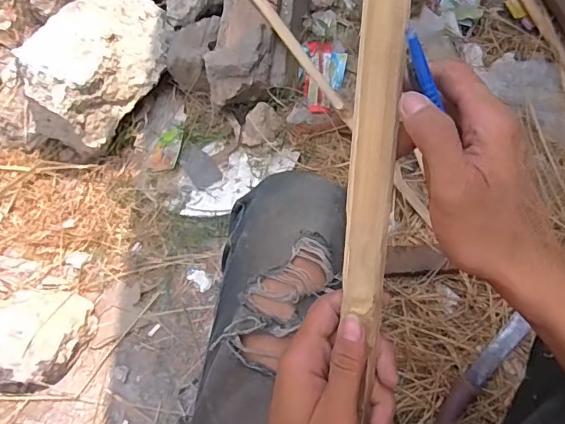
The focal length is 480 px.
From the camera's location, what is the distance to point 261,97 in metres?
1.001

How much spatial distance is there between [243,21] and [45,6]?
0.512 m

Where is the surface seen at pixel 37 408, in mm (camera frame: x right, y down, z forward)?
(-424, 343, 907)

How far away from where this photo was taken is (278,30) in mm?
966

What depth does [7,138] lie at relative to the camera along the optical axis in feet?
3.614

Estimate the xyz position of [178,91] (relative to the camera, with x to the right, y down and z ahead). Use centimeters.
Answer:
(-22.4, -26.7, 106.4)

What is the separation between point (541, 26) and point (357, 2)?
16.52 inches

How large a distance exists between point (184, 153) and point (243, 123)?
14.1 cm

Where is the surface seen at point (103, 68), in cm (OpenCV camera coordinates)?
(-33.5, -27.6, 93.2)

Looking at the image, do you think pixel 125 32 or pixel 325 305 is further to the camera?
pixel 125 32

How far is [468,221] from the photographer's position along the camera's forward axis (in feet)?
0.798

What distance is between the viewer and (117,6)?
1.077 m

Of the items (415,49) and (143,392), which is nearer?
(415,49)

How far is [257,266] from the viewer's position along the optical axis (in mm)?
411

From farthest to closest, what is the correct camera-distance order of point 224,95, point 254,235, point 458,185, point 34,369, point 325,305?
point 224,95
point 34,369
point 254,235
point 325,305
point 458,185

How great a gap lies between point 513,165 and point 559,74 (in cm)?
88.4

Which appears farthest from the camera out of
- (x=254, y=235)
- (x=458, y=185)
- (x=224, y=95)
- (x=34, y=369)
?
(x=224, y=95)

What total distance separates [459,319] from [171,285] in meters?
0.540

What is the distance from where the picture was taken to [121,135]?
3.402 feet

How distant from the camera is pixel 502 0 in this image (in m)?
1.046

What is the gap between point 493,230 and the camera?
24.4 cm

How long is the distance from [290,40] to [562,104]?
1.868ft

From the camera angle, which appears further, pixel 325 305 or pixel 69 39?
pixel 69 39
